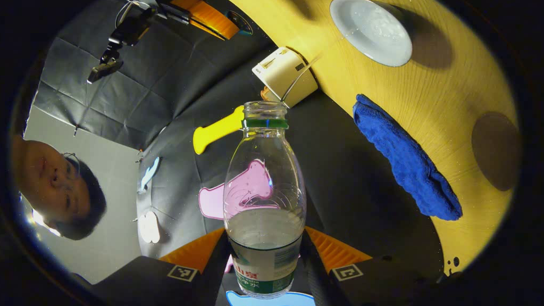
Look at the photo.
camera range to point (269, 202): 9.2 centimetres.
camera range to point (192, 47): 47.6 centimetres.
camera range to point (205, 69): 55.7 centimetres.
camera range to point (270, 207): 9.2 centimetres.
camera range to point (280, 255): 9.0 centimetres.
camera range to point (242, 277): 9.9 centimetres.
